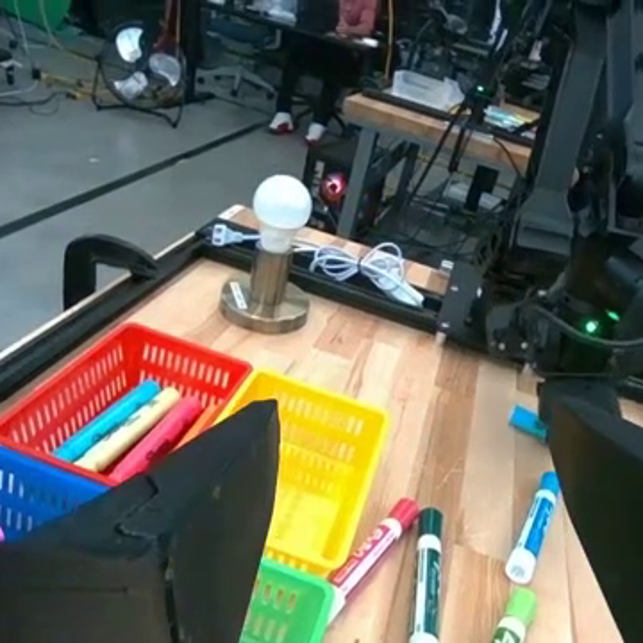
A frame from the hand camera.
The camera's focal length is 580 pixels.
If this photo were flipped top-to-bottom, which side of the pink highlighter seen at (163,436) would the pink marker seen at (386,534) be on: right or left?
[a] right
[b] left
Answer:
[a] right
Nudge the pink highlighter seen at (163,436) a little rightward in the picture: are the pink marker seen at (386,534) and the pink highlighter seen at (163,436) then further apart or closer together?
[a] further apart
[b] closer together
Answer:
[b] closer together
